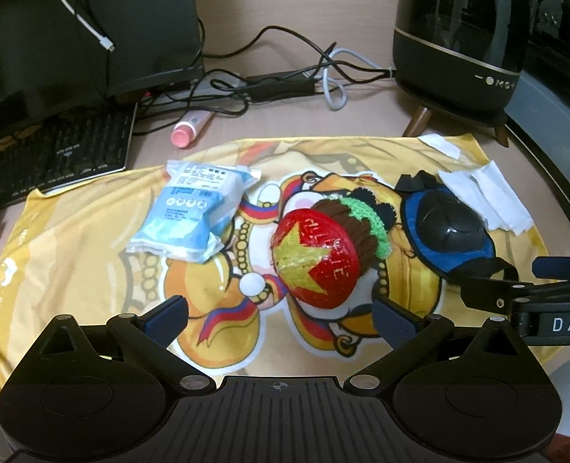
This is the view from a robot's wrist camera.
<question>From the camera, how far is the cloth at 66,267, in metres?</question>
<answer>0.249 metres.</answer>
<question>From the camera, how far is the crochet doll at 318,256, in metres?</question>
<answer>0.188 metres.</answer>
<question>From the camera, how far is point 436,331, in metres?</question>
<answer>0.083 metres.</answer>
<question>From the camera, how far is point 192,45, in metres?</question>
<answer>0.299 metres.</answer>
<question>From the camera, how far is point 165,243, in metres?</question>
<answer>0.227 metres.</answer>
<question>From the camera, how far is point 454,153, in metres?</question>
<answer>0.352 metres.</answer>
